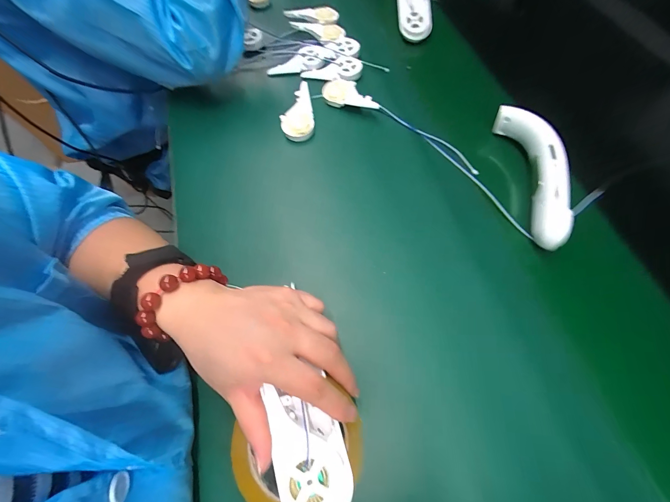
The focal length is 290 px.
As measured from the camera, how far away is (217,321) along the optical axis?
0.736ft

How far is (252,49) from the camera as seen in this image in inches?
20.64

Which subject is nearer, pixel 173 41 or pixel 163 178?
pixel 173 41

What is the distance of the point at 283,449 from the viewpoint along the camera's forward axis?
20.7cm

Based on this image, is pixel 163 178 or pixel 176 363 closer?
pixel 176 363

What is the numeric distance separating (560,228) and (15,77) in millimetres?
1237

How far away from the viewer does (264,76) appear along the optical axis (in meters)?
0.492

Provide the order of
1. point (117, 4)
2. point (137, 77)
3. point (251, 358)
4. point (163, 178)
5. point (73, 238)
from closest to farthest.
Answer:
point (251, 358), point (73, 238), point (117, 4), point (137, 77), point (163, 178)

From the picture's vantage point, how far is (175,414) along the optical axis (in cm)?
24.6

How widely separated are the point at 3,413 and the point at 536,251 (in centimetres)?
45.9

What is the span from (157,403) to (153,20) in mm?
443

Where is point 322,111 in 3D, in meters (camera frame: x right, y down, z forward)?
(-0.020, -0.223, 0.461)

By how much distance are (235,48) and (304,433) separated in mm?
497

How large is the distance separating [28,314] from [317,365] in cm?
18.7

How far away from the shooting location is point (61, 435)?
0.499ft

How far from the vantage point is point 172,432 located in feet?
0.787

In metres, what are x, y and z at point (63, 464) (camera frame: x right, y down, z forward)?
(-0.146, 0.115, 0.155)

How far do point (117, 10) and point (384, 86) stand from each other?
1.288 feet

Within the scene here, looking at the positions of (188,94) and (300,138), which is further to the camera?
(188,94)

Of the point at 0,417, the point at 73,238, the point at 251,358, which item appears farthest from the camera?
the point at 73,238

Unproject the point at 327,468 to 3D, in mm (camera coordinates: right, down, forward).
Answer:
(-5, 151, 201)

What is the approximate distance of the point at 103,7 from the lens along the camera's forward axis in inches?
13.90

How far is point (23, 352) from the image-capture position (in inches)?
6.61
